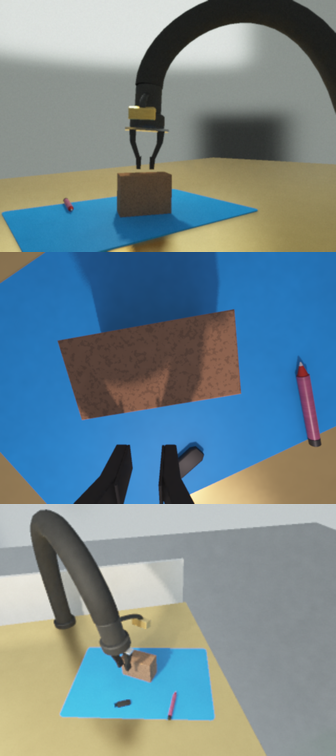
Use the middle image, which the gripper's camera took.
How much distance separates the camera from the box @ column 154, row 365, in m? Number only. 0.111
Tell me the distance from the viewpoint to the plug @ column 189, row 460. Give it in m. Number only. 0.209
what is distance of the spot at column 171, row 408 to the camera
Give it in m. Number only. 0.203
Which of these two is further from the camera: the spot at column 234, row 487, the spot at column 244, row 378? spot at column 234, row 487
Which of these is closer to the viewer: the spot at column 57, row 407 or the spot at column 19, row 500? spot at column 57, row 407
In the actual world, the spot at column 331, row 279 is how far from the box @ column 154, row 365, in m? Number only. 0.195
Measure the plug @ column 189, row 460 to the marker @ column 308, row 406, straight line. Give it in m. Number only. 0.139
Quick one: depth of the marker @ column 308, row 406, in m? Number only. 0.193
